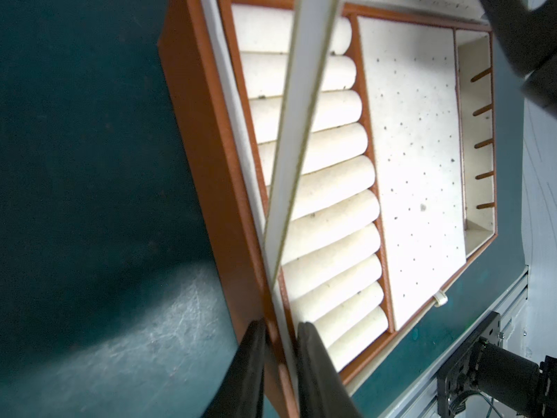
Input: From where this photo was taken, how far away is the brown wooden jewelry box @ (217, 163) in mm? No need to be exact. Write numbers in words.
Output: eighty-one millimetres
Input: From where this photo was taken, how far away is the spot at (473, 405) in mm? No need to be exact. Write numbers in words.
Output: three hundred forty-four millimetres
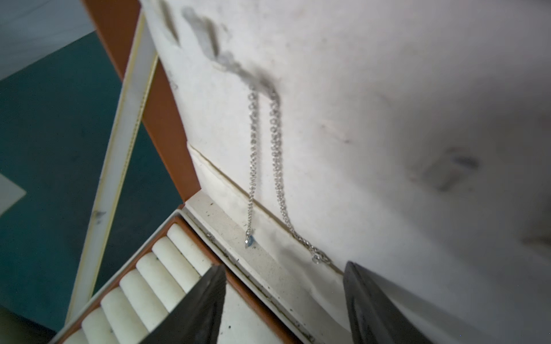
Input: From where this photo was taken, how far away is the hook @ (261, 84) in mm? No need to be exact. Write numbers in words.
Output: sixty-two millimetres
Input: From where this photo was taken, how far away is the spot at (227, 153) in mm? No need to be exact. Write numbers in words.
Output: one hundred two millimetres
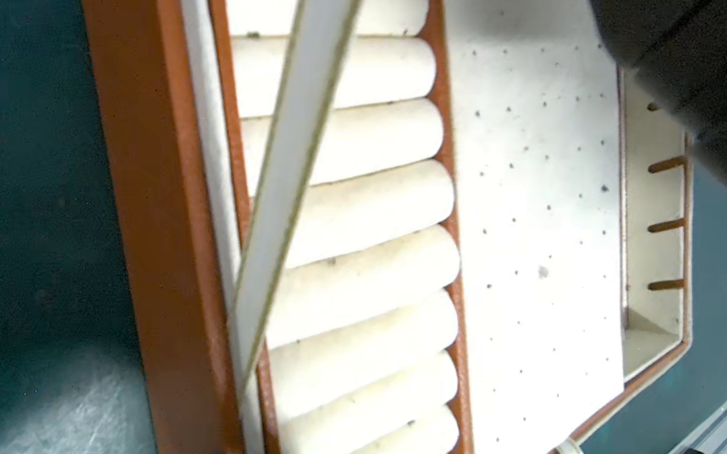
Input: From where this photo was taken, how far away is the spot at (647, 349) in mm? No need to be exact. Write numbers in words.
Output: two hundred thirty millimetres
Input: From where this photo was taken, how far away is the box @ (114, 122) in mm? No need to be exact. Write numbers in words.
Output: ninety-eight millimetres
